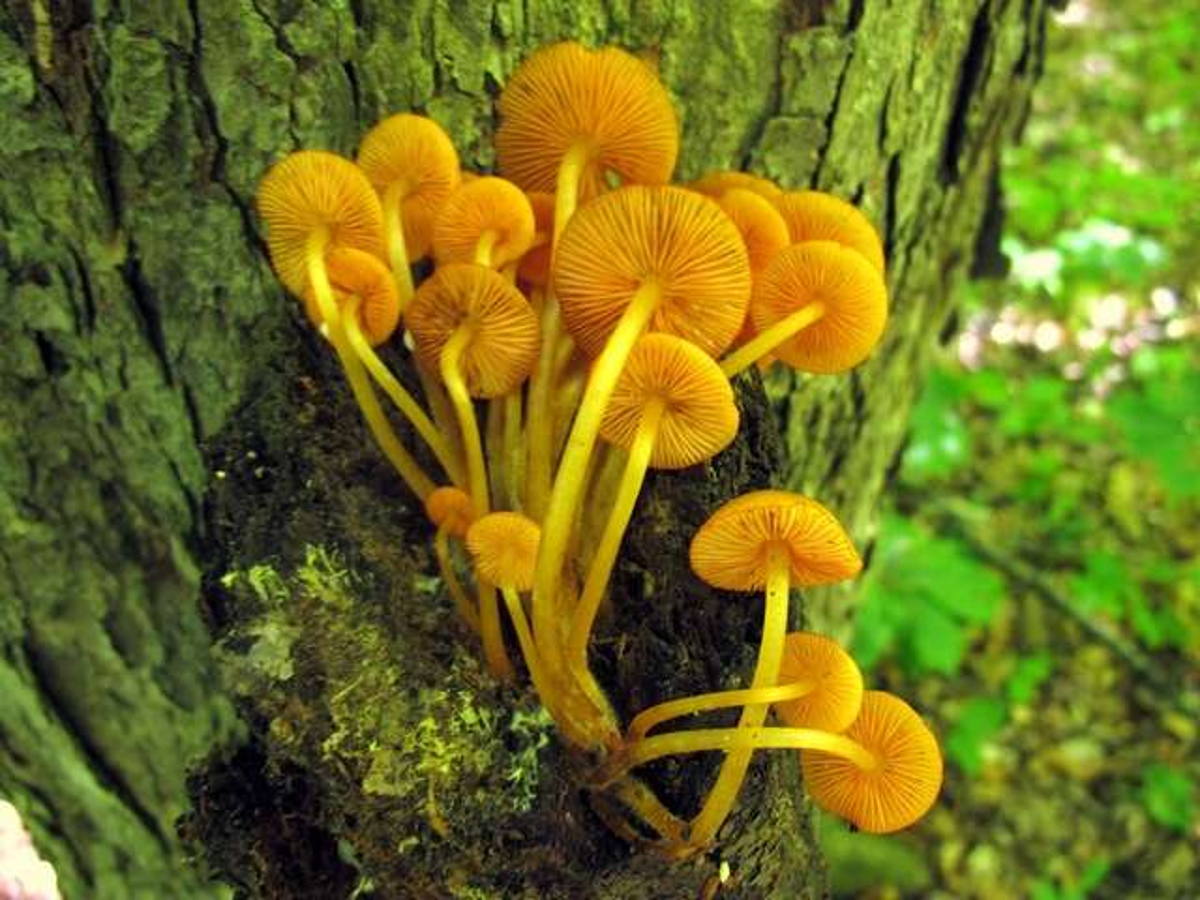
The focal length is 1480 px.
(1) For this photo, is the orange mushroom at (621, 304) or point (889, 207) closer to the camera?
Solution: orange mushroom at (621, 304)
(2) How much further from the camera does point (824, 473) appear to be than point (392, 664) in cm?
Solution: 6.1
(3) What distance is the mushroom cluster from the camera at in cm?
Solution: 16.5
(4) Give the depth of the yellow stem at (578, 465) relative to the camera. [cm]
Solution: 16.6
(5) depth from camera for point (109, 745)
[cm]
Solution: 21.6
